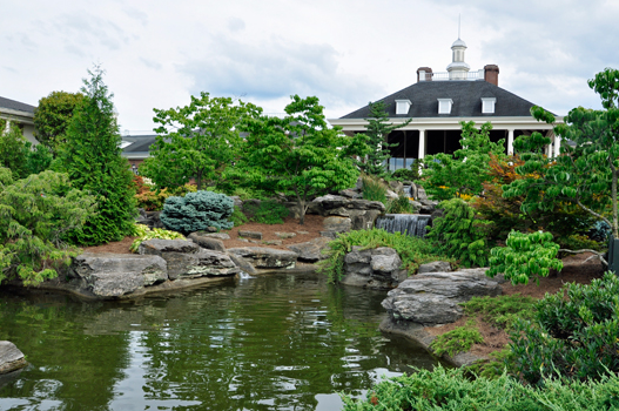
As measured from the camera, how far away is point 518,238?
19.8 ft

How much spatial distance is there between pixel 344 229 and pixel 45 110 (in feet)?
99.6

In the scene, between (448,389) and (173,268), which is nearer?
(448,389)

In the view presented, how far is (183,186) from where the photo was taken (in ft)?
72.5

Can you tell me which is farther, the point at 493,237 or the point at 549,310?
the point at 493,237

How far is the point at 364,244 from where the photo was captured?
13565 millimetres

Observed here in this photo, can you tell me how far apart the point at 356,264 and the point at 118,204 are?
7424 mm

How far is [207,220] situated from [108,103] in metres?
5.36

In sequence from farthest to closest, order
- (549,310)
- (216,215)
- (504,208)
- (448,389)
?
(216,215)
(504,208)
(549,310)
(448,389)

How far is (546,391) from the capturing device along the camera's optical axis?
2839 mm

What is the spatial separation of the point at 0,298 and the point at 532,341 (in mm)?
11328

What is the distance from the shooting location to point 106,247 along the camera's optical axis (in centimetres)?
1370

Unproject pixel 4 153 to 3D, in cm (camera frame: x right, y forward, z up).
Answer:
(-1248, 1959, 213)

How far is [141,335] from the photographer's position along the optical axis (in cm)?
809

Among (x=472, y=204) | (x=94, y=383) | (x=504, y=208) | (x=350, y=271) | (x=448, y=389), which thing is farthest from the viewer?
(x=350, y=271)

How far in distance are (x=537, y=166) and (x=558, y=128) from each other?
72 centimetres

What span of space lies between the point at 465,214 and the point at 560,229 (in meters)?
2.44

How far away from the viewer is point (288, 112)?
19.5 m

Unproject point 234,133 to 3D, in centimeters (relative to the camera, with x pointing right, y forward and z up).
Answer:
(-368, 2315, 355)

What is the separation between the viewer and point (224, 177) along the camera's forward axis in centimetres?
2147

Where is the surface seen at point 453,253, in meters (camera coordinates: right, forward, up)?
(3.76, 12.02, -1.24)

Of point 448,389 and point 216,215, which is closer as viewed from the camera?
point 448,389

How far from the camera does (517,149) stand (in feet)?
24.9
